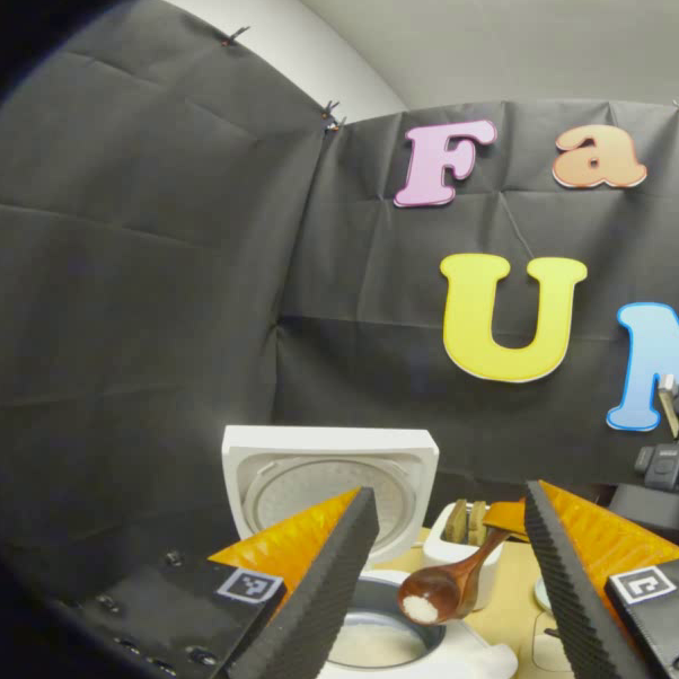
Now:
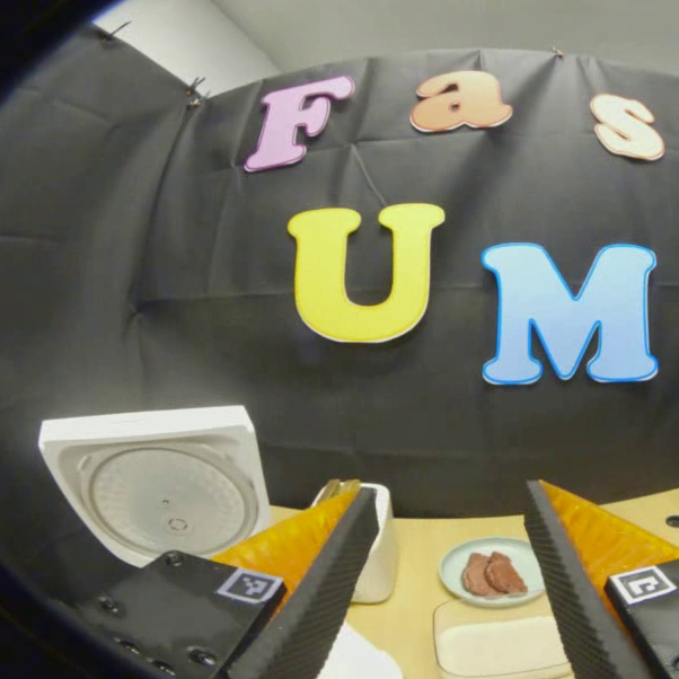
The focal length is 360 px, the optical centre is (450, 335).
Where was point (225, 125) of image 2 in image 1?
[368, 155]
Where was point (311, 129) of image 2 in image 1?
[459, 172]
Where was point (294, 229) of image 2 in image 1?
[447, 270]
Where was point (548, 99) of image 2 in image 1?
[676, 159]
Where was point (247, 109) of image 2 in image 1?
[390, 142]
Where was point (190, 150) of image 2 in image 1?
[334, 175]
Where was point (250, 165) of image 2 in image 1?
[400, 200]
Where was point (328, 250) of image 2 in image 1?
[478, 294]
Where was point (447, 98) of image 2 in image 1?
[585, 153]
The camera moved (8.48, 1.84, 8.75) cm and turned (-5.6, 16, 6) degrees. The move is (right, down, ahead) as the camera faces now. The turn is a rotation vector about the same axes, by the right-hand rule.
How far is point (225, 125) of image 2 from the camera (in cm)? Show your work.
Match in image 1: (368, 155)
Lens distortion: too large to triangulate
Depth ≈ 75.4 cm
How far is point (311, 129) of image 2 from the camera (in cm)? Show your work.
Match in image 1: (459, 172)
Lens distortion: too large to triangulate
Depth ≈ 75.4 cm
